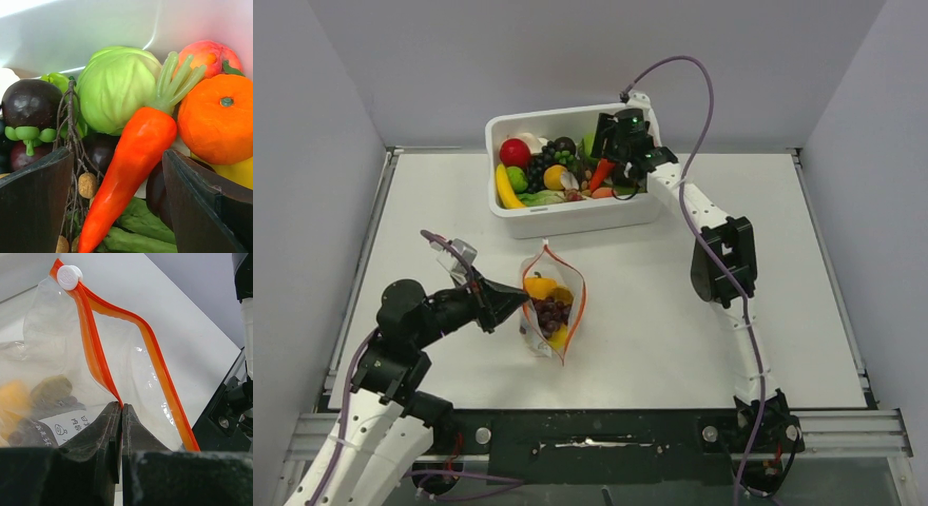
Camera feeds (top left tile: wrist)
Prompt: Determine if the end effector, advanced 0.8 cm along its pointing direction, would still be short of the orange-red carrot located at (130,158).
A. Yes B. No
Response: A

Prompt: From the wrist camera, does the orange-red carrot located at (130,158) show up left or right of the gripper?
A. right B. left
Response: A

